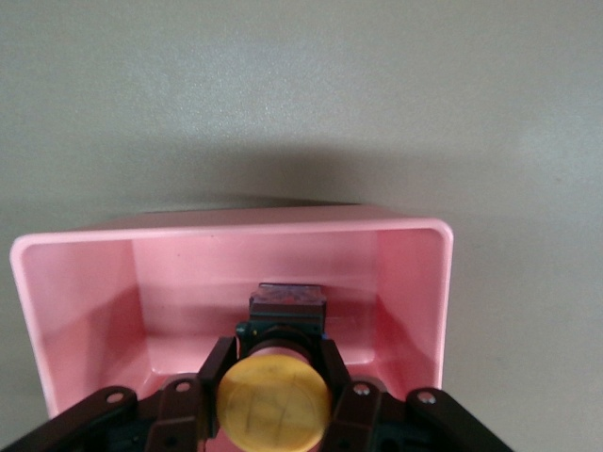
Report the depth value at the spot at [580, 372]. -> That's 22.2 centimeters.
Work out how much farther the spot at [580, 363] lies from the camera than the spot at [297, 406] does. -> by 10.1 centimeters
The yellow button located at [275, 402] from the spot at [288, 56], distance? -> They're about 14.9 centimeters apart.
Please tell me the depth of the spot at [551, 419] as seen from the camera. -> I'd say 22.9 centimeters.
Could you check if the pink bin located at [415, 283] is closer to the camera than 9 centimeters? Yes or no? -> no
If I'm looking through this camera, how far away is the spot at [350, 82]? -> About 17.6 centimeters.
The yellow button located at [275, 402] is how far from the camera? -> 12.0 centimeters or so.
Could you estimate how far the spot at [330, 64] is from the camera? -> I'd estimate 17.4 centimeters.
